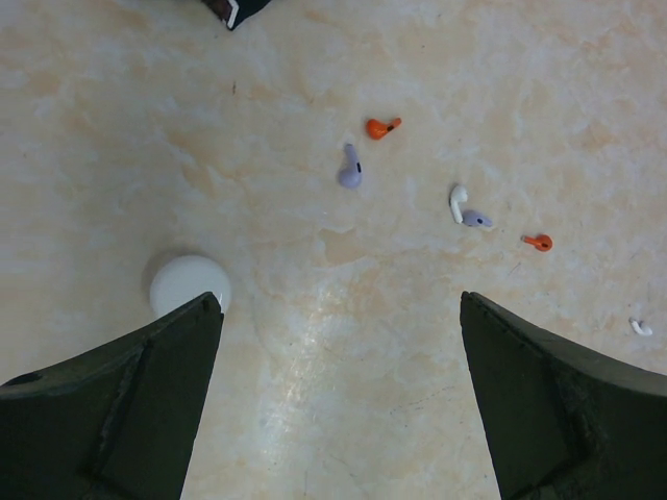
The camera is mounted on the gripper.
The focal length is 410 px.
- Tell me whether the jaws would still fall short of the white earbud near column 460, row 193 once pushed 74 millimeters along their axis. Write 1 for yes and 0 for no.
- 1
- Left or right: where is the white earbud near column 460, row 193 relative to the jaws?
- Right.
